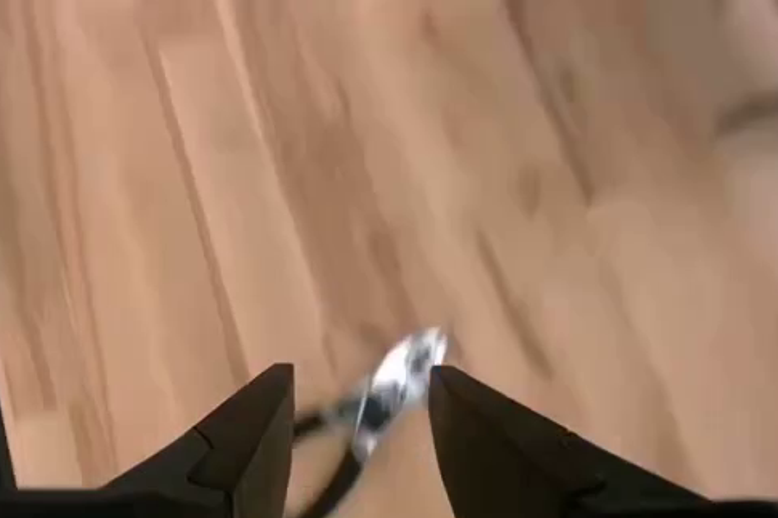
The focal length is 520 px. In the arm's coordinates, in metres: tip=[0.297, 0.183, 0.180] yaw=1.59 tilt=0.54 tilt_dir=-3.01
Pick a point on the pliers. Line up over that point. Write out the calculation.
Pliers: at (369, 419)
Spot straight below the gripper: (357, 380)
Gap right in the image ≈ 0.007 m
Gap up in the image ≈ -0.021 m
Image right, in the arm's axes = (cos(yaw), sin(yaw)) = (cos(1.59), sin(1.59)) = (-0.019, 1.000)
Image up, in the arm's axes = (-sin(yaw), cos(yaw)) = (-1.000, -0.019)
Move = gap right × image right + gap up × image up = 0.007 × (-0.019, 1.000) + (-0.021) × (-1.000, -0.019) = (0.021, 0.007) m
Target = tip + move = (0.297, 0.183) + (0.021, 0.007) = (0.318, 0.190) m
Length of the move = √(0.021² + 0.007²) = 0.022 m
Already lined up (within 0.02 m)? 0.022 ≥ 0.02, so no
